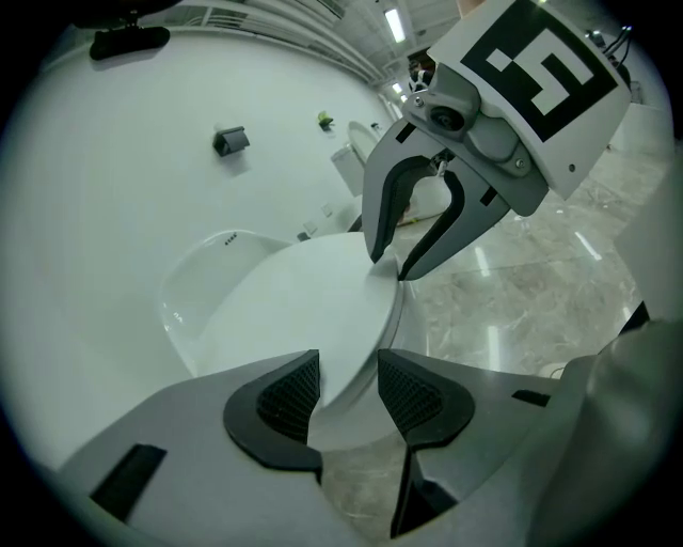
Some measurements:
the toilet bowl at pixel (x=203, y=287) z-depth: 13.7 inches.
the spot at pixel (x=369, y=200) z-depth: 4.8 inches.
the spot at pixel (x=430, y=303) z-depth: 22.8 inches.
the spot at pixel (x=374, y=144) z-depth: 41.2 inches.
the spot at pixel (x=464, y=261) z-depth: 24.5 inches.
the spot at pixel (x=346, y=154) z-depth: 35.9 inches.
